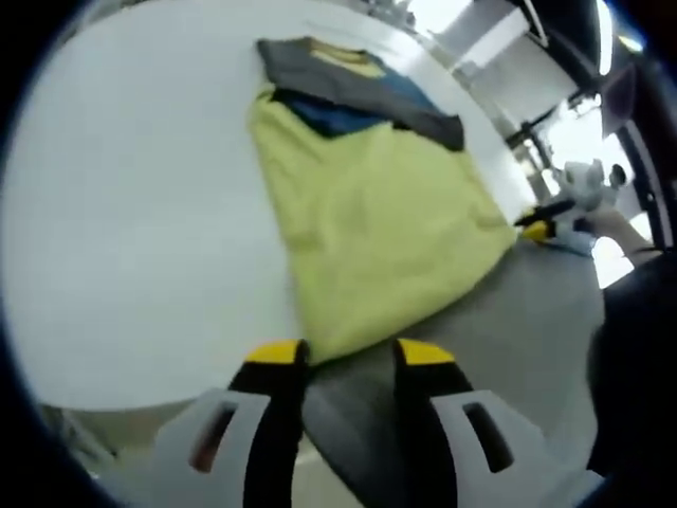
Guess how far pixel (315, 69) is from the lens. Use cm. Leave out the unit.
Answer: 21.4
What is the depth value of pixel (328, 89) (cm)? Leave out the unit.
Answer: 20.4
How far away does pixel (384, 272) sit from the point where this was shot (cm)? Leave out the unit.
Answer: 16.2
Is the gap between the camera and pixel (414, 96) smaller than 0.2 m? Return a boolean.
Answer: false
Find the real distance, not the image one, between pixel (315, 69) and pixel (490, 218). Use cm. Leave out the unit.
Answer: 31.2
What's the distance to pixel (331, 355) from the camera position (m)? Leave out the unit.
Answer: 0.127
